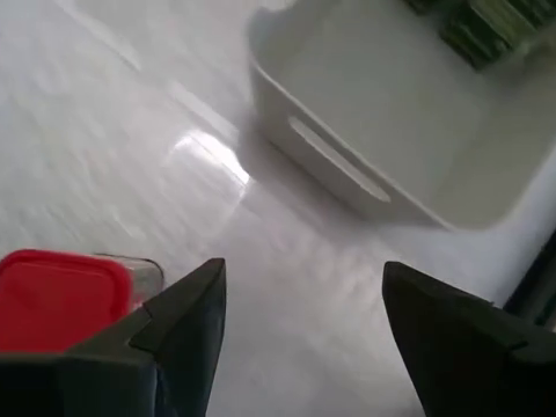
In the real scene, the spot at (531, 280) and the spot at (539, 283) are separated by 0.4 centimetres, point to point.
Of the spot at (539, 283) and the spot at (109, 268), the more distant from the viewpoint is the spot at (539, 283).
The spot at (386, 244) lies at roughly 22.1 centimetres from the camera.
The depth of the spot at (2, 225) is 20.1 centimetres.
The camera is separated from the spot at (115, 51) by 22.4 centimetres.
In camera coordinates, the spot at (531, 280) has a depth of 22.4 centimetres.
The distance from the camera to the spot at (282, 272) comes out to 21.3 centimetres.
